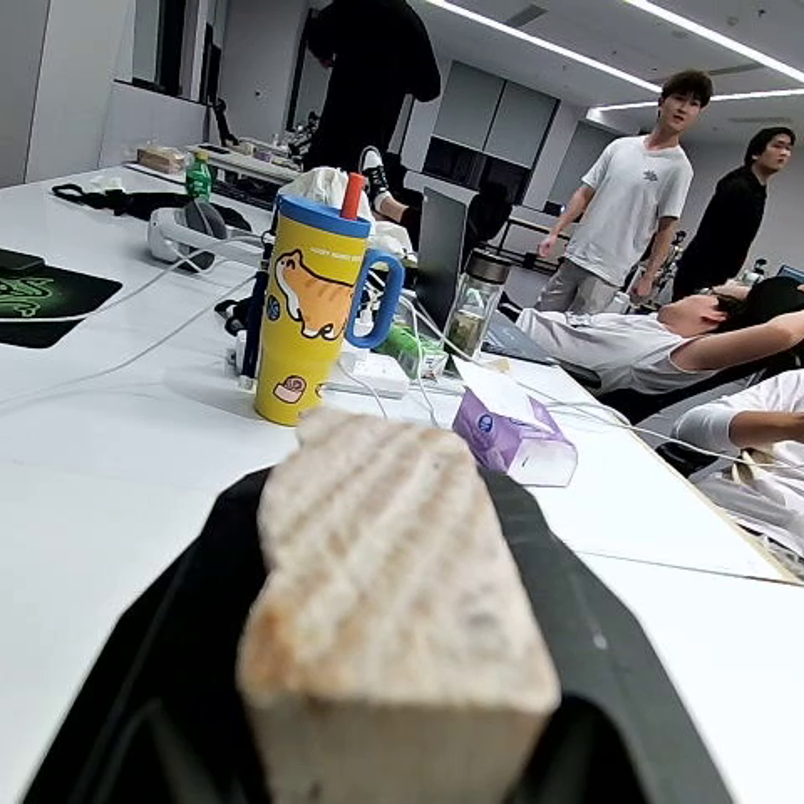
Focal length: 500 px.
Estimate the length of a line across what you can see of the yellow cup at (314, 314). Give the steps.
Physical size ≈ 13.4 cm
Edge pixels: (265, 307), (390, 325)
Apparent size = sqrt((390 - 265)^2 + (325 - 307)^2) = 126 px
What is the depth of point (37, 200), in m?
1.03
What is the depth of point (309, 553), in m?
0.07
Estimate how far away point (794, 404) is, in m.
1.03
